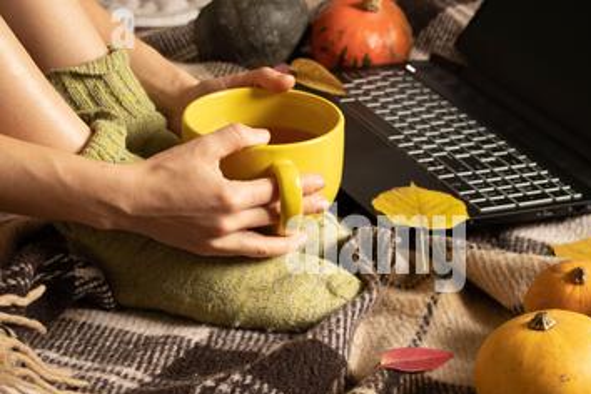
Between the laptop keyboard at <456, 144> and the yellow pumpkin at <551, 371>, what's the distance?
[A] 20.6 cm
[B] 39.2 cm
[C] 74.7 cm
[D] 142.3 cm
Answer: [B]
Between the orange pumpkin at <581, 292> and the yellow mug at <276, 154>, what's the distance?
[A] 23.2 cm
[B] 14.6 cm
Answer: [A]
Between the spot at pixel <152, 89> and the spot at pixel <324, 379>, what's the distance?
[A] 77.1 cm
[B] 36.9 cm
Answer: [B]
